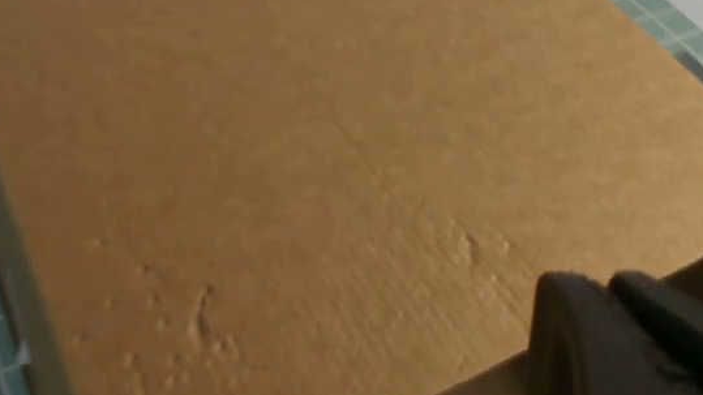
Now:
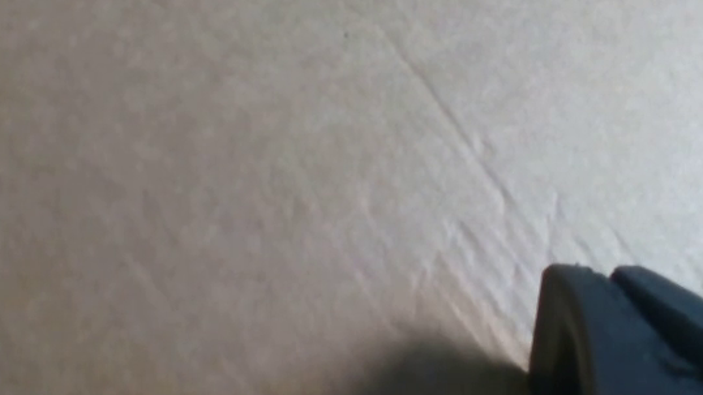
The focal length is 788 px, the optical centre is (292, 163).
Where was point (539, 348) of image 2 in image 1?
on the gripper
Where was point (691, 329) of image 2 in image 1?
on the gripper
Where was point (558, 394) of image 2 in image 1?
on the gripper
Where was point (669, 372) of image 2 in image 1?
on the gripper
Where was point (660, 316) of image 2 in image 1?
on the gripper
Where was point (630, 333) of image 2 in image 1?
on the gripper
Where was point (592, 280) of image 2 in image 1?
on the gripper
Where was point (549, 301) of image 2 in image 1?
on the gripper
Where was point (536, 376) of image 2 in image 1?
on the gripper
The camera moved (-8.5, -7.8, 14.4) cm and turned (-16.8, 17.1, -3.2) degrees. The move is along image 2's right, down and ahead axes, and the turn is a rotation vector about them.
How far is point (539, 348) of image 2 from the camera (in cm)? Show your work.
Match in image 1: it moves with the camera, so can't triangulate
Depth ≈ 11.5 cm
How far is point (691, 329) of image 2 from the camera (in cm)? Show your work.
Match in image 1: it moves with the camera, so can't triangulate
Depth ≈ 9.3 cm
